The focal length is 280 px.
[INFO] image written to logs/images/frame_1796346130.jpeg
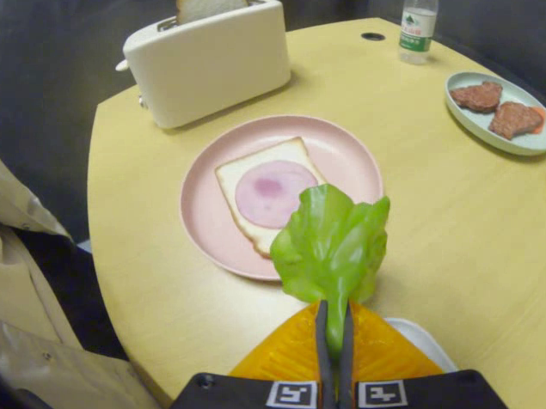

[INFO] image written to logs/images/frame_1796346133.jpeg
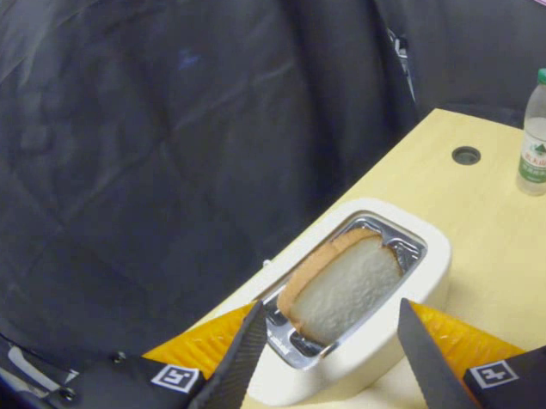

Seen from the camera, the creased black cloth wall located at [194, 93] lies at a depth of 0.471 meters.
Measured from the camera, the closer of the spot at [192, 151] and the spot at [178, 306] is the spot at [192, 151].
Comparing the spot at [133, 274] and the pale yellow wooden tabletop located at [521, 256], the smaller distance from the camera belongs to the pale yellow wooden tabletop located at [521, 256].
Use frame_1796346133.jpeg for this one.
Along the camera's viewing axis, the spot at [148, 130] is 0.467 meters out.
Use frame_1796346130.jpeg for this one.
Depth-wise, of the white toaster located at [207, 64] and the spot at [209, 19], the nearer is the spot at [209, 19].
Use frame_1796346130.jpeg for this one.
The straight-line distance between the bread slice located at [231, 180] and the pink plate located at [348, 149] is 0.131 meters.
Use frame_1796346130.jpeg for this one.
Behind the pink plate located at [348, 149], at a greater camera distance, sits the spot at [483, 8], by 0.046 meters.
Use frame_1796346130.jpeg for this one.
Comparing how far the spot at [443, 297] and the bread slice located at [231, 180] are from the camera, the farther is the bread slice located at [231, 180].
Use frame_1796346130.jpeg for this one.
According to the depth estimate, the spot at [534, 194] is 0.242 meters from the camera.
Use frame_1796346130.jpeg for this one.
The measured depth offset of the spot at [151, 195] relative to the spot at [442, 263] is 0.099 meters.
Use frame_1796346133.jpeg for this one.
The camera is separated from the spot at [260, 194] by 0.614 meters.
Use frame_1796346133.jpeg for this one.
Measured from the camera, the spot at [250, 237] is 0.653 meters away.
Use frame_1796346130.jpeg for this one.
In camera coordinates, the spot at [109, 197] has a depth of 0.348 meters.
